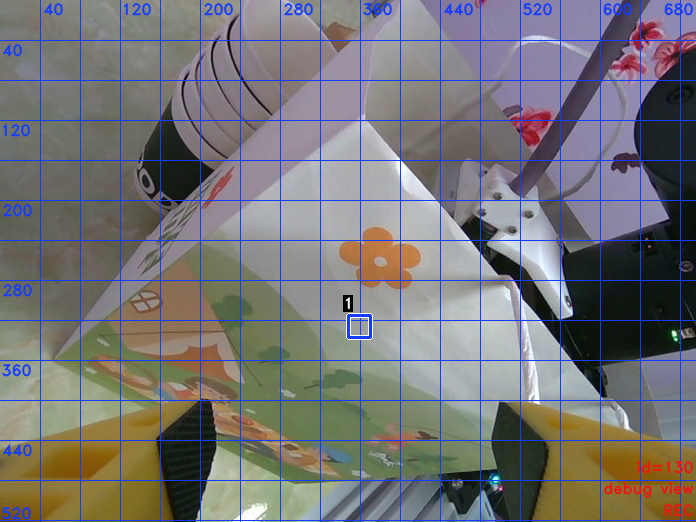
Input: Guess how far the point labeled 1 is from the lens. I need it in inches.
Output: 6.4
